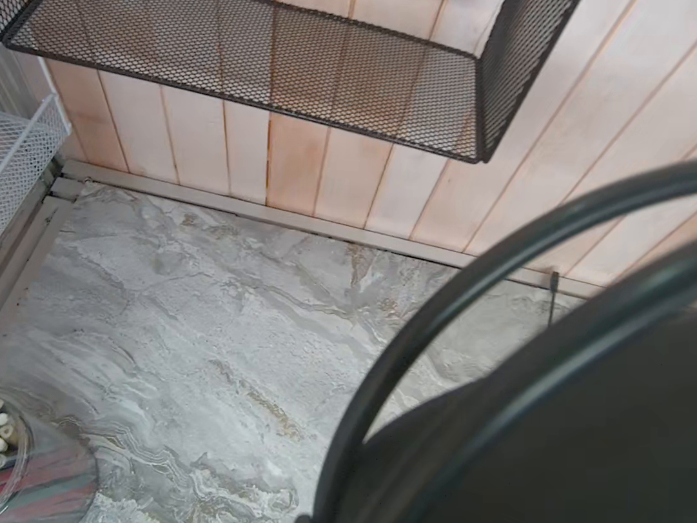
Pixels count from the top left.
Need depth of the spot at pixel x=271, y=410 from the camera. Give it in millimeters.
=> 439
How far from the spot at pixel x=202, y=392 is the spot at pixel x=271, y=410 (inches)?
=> 2.9
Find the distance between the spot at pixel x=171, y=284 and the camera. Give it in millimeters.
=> 487
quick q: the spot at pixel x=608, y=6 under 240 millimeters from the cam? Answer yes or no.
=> no
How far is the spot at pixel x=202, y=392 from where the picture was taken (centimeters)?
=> 43.4
